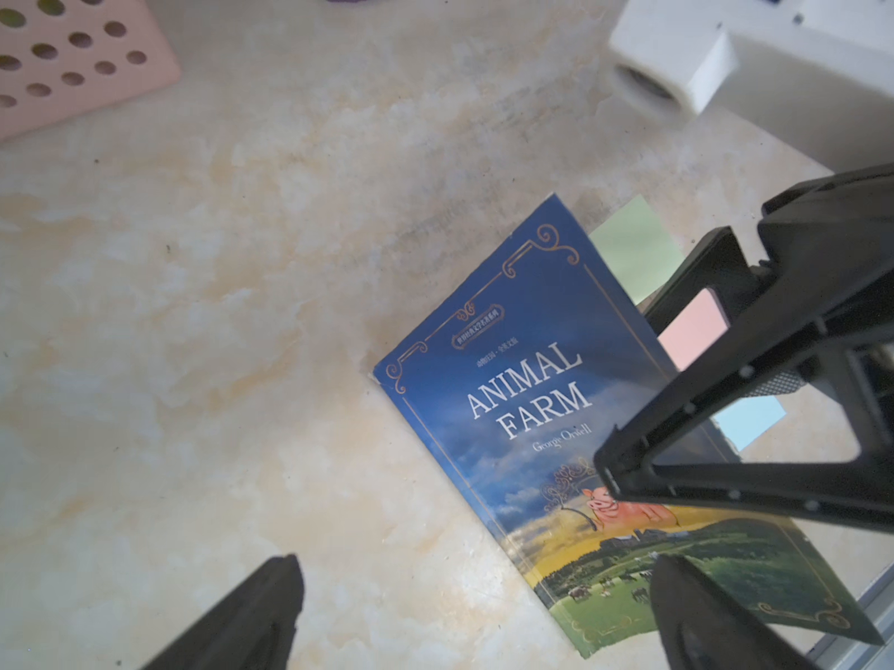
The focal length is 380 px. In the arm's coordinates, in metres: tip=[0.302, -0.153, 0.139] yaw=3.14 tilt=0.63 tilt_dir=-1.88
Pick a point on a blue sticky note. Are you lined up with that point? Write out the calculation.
Blue sticky note: at (748, 417)
Where the gripper would land if lowered straight down: (410, 462)
Gap right in the image ~ 0.234 m
Gap up in the image ~ 0.019 m
Image right, in the arm's axes = (cos(yaw), sin(yaw)) = (cos(3.14), sin(3.14)) = (-1.000, 0.002)
Image up, in the arm's axes = (-sin(yaw), cos(yaw)) = (-0.002, -1.000)
Move = gap right * image right + gap up * image up = 0.234 * (-1.000, 0.002) + 0.019 * (-0.002, -1.000) = (-0.234, -0.019) m
Target = tip + move = (0.302, -0.153) + (-0.234, -0.019) = (0.068, -0.172) m
Distance to move = sqrt((-0.234)**2 + (-0.019)**2) = 0.235 m
Lined up (within 0.02 m)? 0.235 >= 0.02, so no
